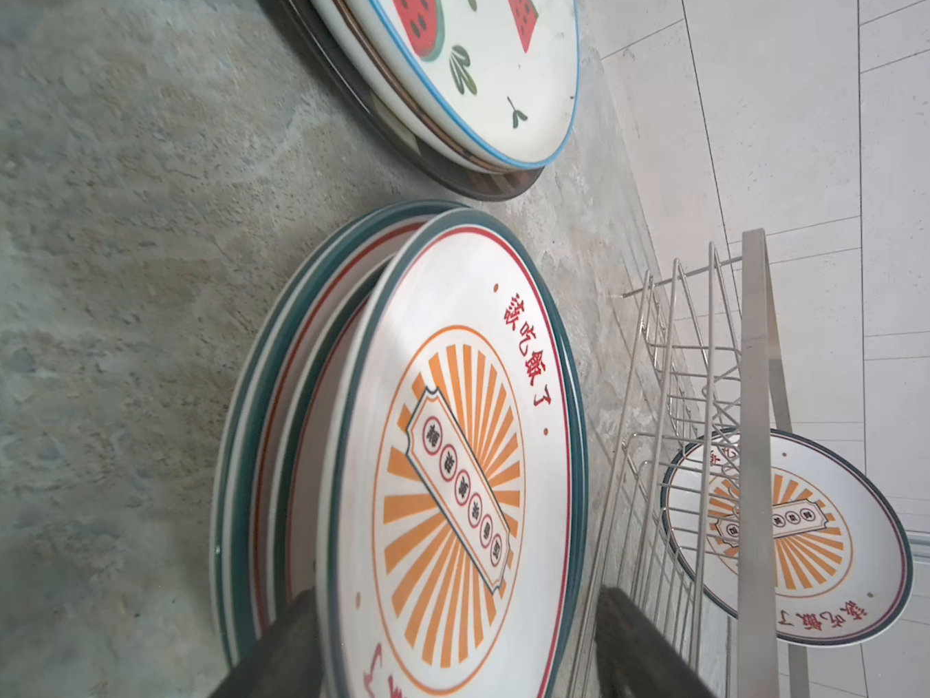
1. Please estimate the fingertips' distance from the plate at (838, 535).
44.6 centimeters.
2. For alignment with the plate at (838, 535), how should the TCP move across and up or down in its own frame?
Right: 32.4 centimeters, then down: 21.7 centimeters.
